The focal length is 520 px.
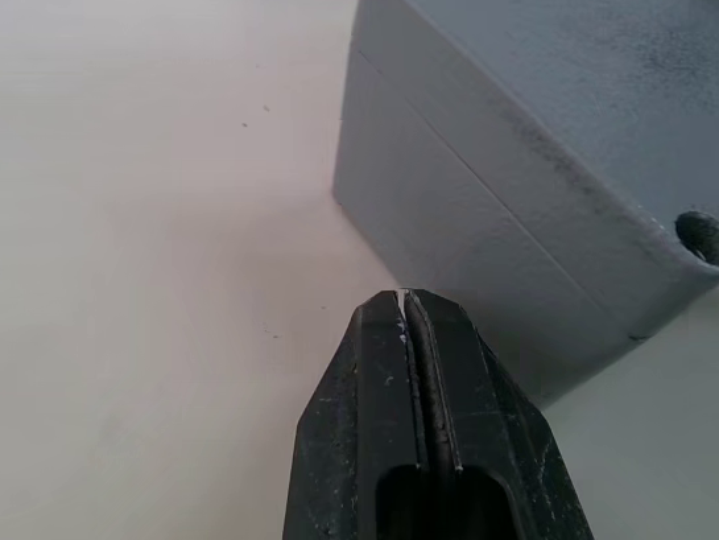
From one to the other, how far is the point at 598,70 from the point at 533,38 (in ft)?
0.037

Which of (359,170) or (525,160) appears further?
(359,170)

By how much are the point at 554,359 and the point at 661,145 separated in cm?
3.6

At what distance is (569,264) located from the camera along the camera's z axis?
0.248ft

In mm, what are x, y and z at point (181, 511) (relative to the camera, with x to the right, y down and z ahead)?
(-32, 44, 94)

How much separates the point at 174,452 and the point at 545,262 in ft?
0.250

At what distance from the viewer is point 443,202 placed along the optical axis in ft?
0.307

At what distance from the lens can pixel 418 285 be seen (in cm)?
11.5

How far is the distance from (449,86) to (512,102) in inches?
0.48

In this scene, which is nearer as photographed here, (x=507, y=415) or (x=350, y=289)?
(x=507, y=415)

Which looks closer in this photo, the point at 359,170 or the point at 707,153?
the point at 707,153

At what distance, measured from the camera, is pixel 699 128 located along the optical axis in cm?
7.7

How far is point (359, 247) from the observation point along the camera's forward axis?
0.131 m

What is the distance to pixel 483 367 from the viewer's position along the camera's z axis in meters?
0.070

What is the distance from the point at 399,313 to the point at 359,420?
0.025m

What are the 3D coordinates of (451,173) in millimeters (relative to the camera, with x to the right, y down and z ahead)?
(16, -16, 89)

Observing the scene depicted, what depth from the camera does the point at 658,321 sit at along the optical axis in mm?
69

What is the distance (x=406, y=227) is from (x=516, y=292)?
3.1 cm

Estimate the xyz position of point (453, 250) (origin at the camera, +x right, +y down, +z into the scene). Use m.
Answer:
(0.017, -0.004, 0.097)

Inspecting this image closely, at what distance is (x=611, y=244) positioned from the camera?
6.9 cm

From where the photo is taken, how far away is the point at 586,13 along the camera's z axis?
0.296 feet
